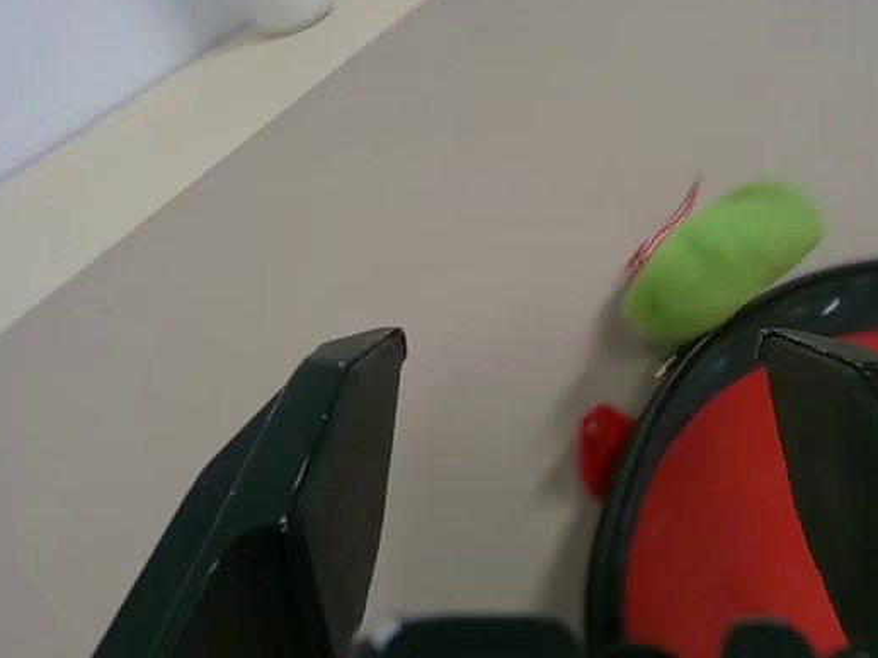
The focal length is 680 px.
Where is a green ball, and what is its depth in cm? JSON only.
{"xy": [739, 243], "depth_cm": 18.1}
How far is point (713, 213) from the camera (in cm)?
19.0
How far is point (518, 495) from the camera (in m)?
0.189
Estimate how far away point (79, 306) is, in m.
0.337
